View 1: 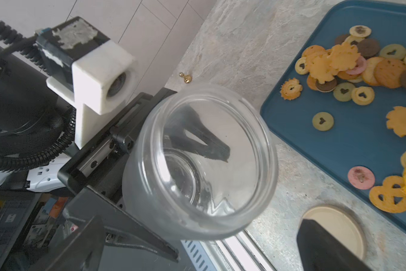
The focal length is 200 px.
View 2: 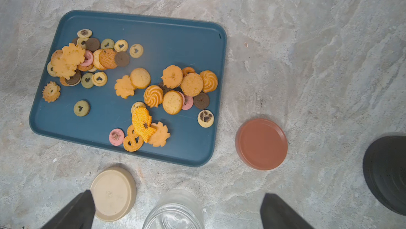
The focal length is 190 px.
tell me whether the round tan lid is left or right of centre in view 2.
left
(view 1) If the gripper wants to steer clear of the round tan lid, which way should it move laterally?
left
